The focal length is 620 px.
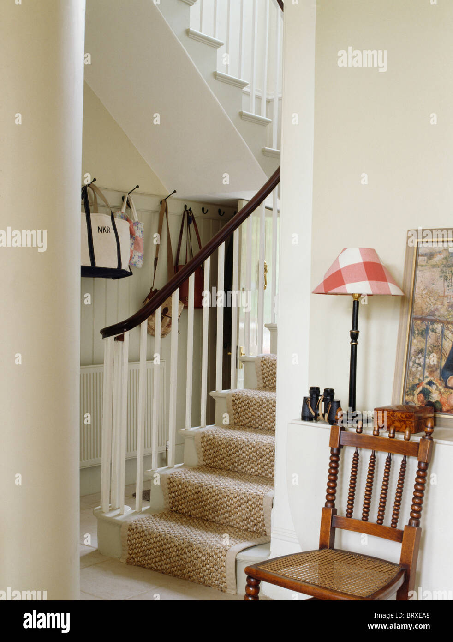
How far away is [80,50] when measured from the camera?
1.84 metres

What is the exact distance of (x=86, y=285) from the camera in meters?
4.23

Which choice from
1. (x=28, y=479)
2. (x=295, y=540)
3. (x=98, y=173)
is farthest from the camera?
(x=98, y=173)

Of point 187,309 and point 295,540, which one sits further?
point 187,309

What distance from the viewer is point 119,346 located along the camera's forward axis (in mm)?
3215

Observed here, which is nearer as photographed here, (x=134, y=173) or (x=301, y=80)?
(x=301, y=80)

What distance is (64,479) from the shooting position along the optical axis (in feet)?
5.83

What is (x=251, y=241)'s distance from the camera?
142 inches

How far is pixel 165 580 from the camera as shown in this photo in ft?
9.26

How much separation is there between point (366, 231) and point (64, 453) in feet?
4.47

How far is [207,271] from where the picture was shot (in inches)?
134

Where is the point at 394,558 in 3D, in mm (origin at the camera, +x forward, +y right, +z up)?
(2092, 564, -798)

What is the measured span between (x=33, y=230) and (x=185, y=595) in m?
1.73

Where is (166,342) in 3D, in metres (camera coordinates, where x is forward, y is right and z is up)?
(4.75, -0.46, -0.16)

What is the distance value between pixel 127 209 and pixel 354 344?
261 cm

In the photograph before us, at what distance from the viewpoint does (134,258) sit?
4.25 meters

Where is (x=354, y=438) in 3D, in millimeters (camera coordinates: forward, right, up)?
(2125, 436, -401)

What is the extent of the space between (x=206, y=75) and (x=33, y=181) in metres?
2.41

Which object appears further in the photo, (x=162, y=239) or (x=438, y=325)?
(x=162, y=239)

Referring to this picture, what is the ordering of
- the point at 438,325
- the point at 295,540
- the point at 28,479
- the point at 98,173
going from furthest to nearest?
the point at 98,173
the point at 295,540
the point at 438,325
the point at 28,479

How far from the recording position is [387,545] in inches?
83.0

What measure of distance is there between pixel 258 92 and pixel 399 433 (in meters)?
3.89

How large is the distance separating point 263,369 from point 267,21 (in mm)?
2447
